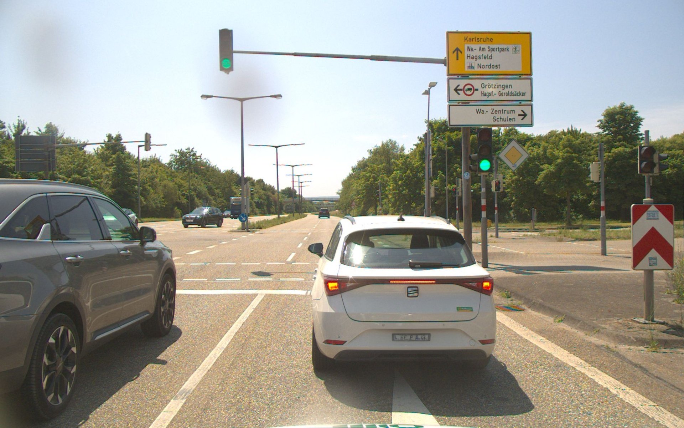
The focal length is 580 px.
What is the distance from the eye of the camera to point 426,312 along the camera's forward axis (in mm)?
4709

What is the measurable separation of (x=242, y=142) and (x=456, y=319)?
121 ft

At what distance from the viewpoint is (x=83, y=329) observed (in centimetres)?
458

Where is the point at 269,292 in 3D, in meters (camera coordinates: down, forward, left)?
(1.44, 10.66, 1.44)

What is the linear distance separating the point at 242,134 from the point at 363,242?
119ft

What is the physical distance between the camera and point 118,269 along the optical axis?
211 inches

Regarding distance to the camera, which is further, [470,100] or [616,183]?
[616,183]

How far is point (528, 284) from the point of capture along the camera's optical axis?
35.5 feet

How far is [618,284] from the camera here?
35.1 ft

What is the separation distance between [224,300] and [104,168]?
70.3 m

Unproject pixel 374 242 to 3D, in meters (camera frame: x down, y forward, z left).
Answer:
(0.29, 5.39, -0.26)

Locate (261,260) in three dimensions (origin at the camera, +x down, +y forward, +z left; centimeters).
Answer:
(143, 1723, 258)

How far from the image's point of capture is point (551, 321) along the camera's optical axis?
25.7 ft

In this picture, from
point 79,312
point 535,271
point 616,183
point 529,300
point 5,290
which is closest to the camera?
point 5,290

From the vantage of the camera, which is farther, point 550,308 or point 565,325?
point 550,308

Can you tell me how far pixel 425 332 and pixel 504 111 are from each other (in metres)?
13.4

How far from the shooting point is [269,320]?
7987mm

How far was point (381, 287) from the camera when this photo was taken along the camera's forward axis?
4.78 meters

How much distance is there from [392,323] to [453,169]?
5592 centimetres

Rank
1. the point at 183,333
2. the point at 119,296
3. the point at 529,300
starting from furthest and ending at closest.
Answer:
the point at 529,300 > the point at 183,333 > the point at 119,296

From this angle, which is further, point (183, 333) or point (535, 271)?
point (535, 271)

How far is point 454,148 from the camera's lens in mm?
61379

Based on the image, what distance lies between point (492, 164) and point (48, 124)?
7348 cm
